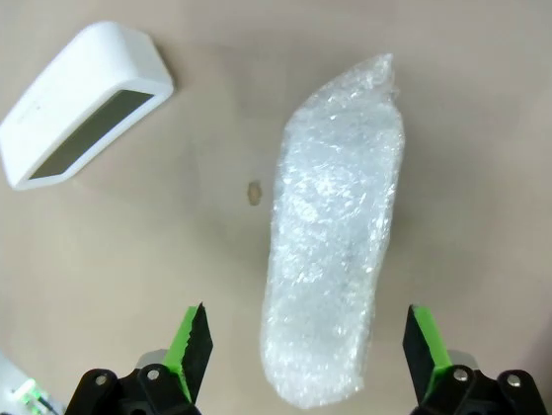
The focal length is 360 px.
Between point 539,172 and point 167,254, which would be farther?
point 167,254

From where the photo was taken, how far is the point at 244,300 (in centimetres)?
25.8

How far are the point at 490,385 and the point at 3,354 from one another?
56.6 cm

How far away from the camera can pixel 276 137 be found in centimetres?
22.9

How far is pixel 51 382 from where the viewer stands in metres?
0.354

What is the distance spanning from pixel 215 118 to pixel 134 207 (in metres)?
0.096

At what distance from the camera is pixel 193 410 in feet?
0.262

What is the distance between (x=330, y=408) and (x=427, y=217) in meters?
0.176

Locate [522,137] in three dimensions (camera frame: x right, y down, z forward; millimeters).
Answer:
(160, -46, 191)

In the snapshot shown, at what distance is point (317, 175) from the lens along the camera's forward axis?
15.0 centimetres

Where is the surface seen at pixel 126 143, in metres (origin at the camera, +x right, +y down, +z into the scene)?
(-0.114, -0.049, 0.255)

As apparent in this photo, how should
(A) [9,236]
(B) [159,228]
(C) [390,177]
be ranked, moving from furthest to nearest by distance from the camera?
(A) [9,236] → (B) [159,228] → (C) [390,177]

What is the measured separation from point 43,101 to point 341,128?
0.180 metres

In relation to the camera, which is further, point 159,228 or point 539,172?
point 159,228

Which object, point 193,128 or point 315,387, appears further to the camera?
point 193,128

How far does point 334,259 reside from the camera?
15.6 centimetres

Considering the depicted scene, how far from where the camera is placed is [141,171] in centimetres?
25.6

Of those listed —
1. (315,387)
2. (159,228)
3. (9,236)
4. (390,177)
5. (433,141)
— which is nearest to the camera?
(390,177)

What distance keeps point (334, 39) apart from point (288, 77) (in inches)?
1.52

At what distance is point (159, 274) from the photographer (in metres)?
0.272

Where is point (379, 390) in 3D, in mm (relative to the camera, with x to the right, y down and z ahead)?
(81, 145, 250)

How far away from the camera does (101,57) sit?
0.172m
